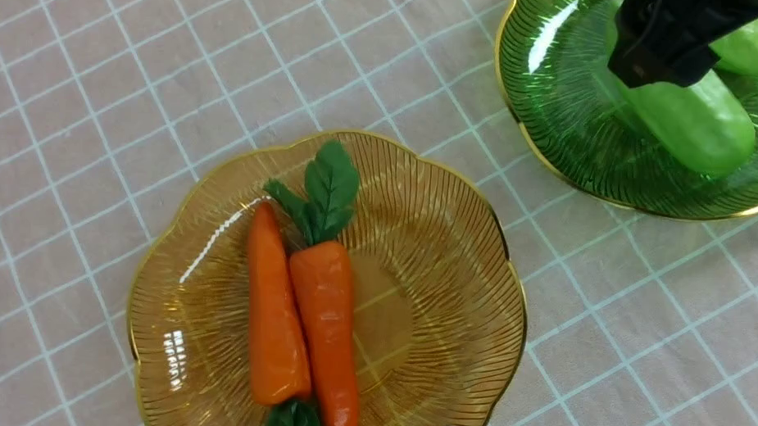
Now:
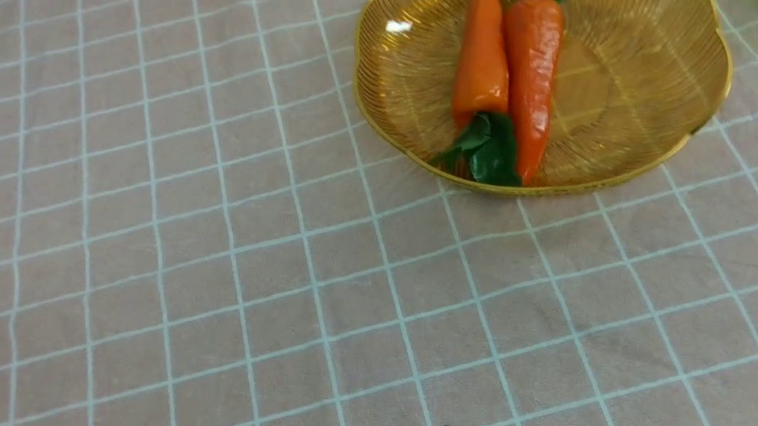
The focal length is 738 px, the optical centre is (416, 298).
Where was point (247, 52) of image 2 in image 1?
[18, 334]
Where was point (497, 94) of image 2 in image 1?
[295, 381]
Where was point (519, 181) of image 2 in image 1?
out of view
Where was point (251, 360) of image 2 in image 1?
out of view
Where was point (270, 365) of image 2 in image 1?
out of view
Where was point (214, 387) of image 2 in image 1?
out of view
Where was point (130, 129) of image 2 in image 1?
out of view
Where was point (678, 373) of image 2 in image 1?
out of view
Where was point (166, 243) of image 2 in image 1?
out of view
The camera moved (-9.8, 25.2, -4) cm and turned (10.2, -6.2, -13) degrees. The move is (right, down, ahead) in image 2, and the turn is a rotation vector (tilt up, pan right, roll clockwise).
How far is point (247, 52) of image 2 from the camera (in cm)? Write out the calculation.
Same point in image 1: (18, 334)
Lens distortion: small
Without the rotation = (18, 334) rotated by (-10.2, 6.2, 13) degrees = (98, 382)
Parallax in y = 382 − 52 = 330 px
Pixels from centre = 382 − 298 = 84 px
Depth = (focal length × move down − pixels from centre × move ahead) ÷ parallax = (738 × 25.2 − 84 × (-4)) ÷ 330 = (18597.6 − (-336)) ÷ 330 = 18933.6 ÷ 330 = 57.4 cm
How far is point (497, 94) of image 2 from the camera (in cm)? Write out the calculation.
Same point in image 1: (295, 381)
Lens distortion: small
Without the rotation = (295, 381) rotated by (-10.2, 6.2, 13) degrees = (342, 494)
Parallax in y = 494 − 94 = 400 px
Pixels from centre = 494 − 298 = 196 px
Depth = (focal length × move down − pixels from centre × move ahead) ÷ parallax = (738 × 25.2 − 196 × (-4)) ÷ 400 = (18597.6 − (-784)) ÷ 400 = 19381.6 ÷ 400 = 48.5 cm
